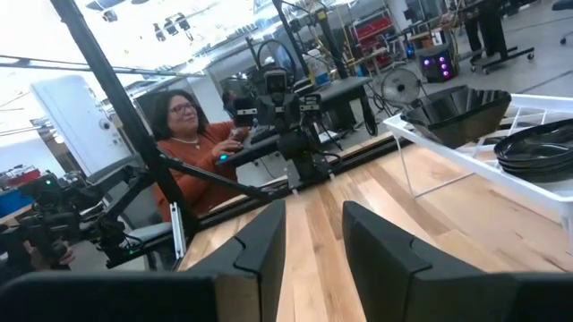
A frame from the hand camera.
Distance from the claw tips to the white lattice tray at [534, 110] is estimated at 13.2 inches.
